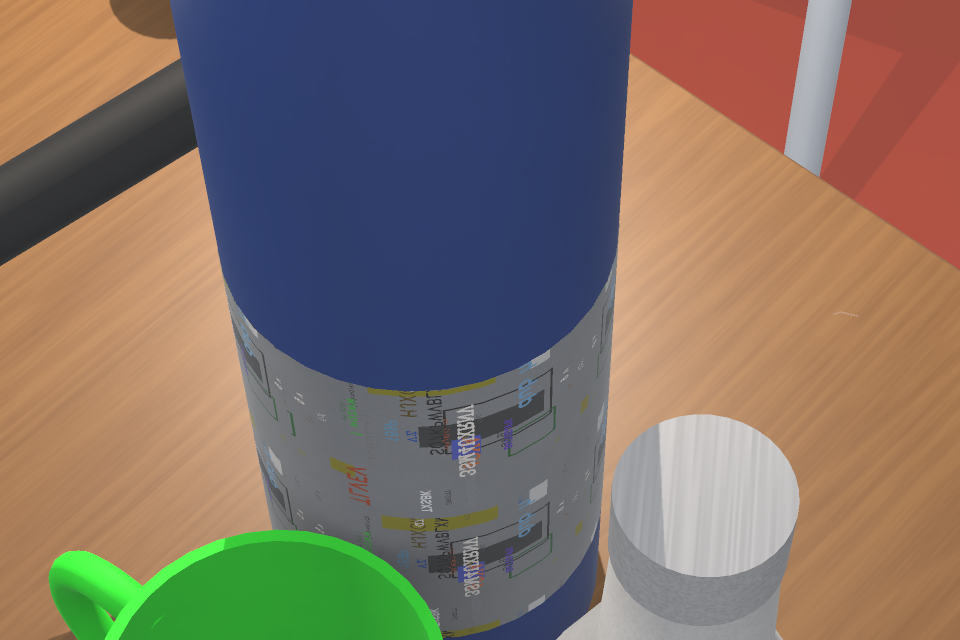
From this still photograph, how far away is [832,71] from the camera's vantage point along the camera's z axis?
1.457 meters

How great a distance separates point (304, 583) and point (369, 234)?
0.145 meters

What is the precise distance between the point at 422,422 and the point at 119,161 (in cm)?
12.8

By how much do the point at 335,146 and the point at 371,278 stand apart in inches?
1.53

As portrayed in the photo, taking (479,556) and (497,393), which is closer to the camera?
(497,393)

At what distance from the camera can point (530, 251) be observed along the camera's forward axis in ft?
1.370

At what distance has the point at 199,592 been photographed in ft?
1.683

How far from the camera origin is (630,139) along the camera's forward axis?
683 millimetres

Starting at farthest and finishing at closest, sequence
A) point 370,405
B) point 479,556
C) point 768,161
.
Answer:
point 768,161 → point 479,556 → point 370,405

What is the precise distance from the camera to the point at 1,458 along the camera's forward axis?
61.9cm

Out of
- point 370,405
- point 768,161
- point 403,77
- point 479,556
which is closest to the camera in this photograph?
point 403,77

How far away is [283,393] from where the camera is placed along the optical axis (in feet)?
1.531

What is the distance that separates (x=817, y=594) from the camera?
1.936 ft

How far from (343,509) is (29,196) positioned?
0.116 meters

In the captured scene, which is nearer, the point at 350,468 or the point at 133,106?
the point at 350,468

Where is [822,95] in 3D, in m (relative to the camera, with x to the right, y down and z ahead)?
(0.235, -0.154, 1.475)

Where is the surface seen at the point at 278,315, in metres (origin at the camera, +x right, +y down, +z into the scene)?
(-0.041, -0.001, 0.440)

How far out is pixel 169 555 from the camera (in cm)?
60.0

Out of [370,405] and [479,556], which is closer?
[370,405]

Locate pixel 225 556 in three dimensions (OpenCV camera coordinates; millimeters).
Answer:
(-60, 56, 506)

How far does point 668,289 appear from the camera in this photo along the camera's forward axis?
2.130 ft

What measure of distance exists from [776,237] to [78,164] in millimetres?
229

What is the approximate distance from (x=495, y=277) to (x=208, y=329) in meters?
0.241
